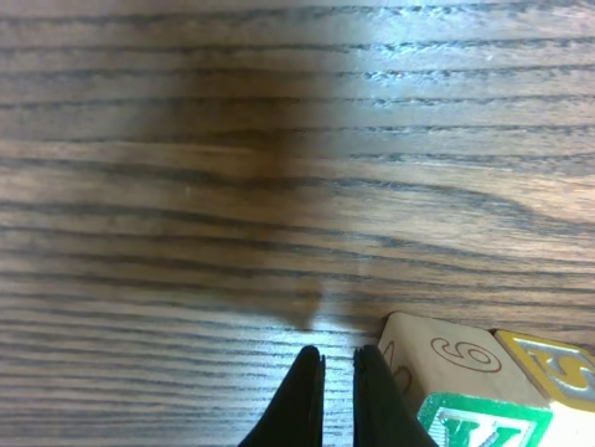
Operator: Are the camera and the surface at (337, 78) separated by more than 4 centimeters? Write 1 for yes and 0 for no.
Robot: 1
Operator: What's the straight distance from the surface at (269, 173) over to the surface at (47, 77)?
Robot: 4.9 centimeters
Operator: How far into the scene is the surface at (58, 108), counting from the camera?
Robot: 8.9 centimeters
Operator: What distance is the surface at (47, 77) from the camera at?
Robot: 8.7 centimeters
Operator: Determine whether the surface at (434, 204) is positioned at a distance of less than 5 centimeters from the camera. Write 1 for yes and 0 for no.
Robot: 0
